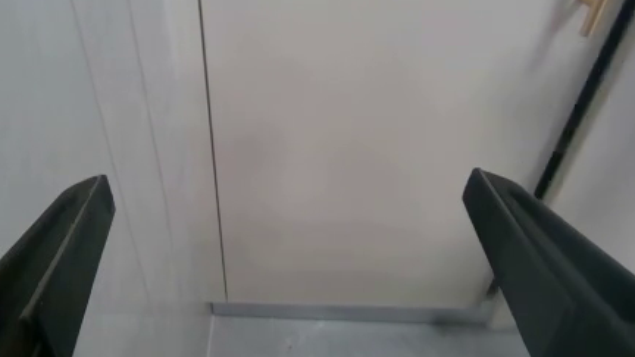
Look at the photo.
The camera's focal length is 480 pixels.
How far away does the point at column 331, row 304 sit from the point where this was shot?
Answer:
Around 75.4 cm.
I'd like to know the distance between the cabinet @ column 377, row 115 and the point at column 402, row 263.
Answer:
Around 25.6 cm.
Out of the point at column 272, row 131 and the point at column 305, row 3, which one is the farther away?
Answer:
The point at column 272, row 131.
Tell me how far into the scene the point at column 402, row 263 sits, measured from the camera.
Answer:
Around 70.1 cm.
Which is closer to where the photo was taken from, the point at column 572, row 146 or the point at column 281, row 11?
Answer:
The point at column 281, row 11.
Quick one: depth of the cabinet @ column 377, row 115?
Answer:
Around 53.9 cm.
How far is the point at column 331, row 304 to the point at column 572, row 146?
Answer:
Around 39.1 cm.
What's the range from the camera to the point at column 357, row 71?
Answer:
Around 50.4 cm.
